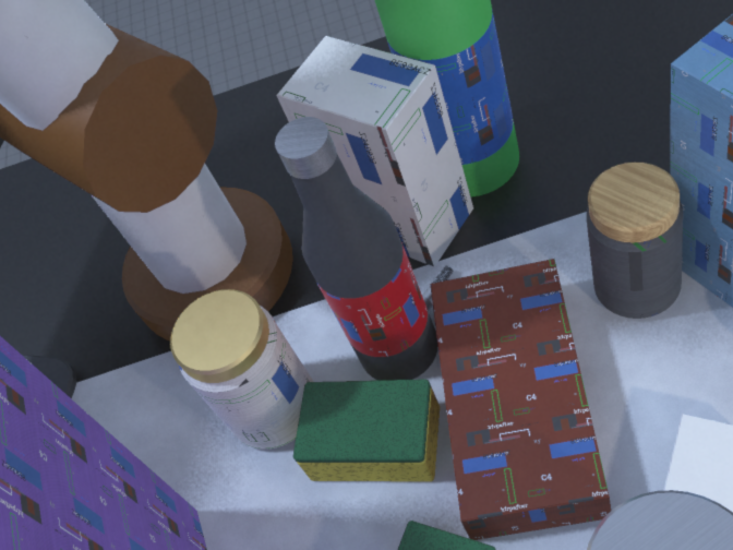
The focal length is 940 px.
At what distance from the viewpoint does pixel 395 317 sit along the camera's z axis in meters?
0.61

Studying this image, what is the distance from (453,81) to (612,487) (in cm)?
29.2

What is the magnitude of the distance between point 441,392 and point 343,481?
0.303ft

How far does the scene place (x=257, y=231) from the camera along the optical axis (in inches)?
29.29

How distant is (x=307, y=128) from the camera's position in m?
0.51

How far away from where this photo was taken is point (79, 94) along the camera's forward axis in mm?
555

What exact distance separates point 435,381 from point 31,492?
318 millimetres

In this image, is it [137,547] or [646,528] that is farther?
[137,547]

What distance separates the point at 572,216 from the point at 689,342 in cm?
13.7

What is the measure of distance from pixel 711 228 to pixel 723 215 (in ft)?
0.07

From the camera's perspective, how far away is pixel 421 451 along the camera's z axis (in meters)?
0.60

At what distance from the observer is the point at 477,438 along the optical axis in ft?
1.95

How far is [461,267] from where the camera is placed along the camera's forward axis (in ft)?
2.35

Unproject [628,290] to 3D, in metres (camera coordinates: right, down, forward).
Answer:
(0.174, 0.011, 0.621)

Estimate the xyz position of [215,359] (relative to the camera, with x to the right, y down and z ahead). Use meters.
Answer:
(-0.094, 0.053, 0.585)

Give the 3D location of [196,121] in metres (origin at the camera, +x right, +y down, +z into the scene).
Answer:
(-0.110, -0.100, 0.612)

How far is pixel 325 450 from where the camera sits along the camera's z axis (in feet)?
2.02

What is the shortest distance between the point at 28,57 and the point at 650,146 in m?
0.46

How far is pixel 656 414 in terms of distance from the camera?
2.009 ft
